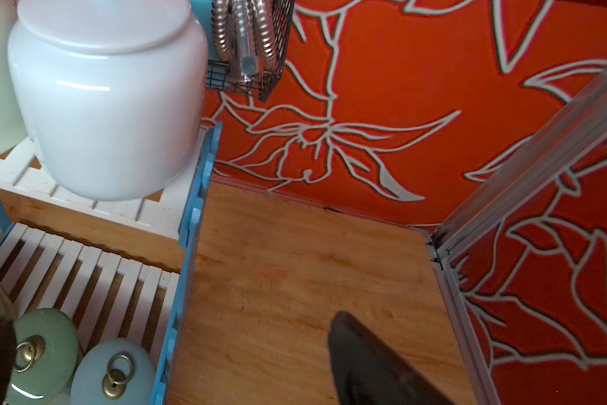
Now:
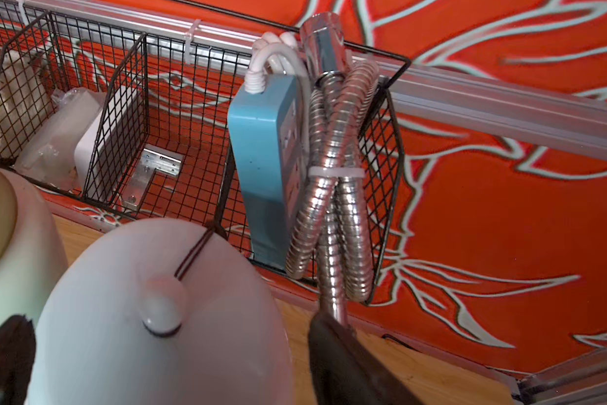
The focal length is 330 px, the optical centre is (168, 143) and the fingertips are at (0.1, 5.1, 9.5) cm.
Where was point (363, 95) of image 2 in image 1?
out of view
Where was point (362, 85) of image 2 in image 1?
out of view
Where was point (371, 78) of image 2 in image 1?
out of view
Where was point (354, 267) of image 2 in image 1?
[258, 20]
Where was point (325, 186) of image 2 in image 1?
out of view
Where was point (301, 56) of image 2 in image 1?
out of view
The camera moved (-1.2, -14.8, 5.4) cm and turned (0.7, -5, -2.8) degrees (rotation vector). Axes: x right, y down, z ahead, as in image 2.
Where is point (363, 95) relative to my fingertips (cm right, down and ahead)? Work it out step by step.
Match in image 1: out of view, so can't triangulate
Depth ~ 17.8 cm
Right of the camera ~ 10.6 cm
Down from the camera ~ -2.4 cm
From the fingertips = (right, down, depth) - fingertips = (10.6, -2.4, 17.8) - (0.1, 5.1, 9.5) = (10.5, -7.5, 8.3) cm
Between the fingers? no
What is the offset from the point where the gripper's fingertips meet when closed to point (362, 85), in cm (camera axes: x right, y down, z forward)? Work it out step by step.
Match in image 1: out of view, so can't triangulate
Depth ~ 17.9 cm
Right of the camera ~ 10.6 cm
Down from the camera ~ -2.9 cm
From the fingertips = (right, down, depth) - fingertips = (10.6, -2.9, 17.9) - (0.1, 5.1, 9.5) = (10.5, -8.0, 8.4) cm
Between the fingers? no
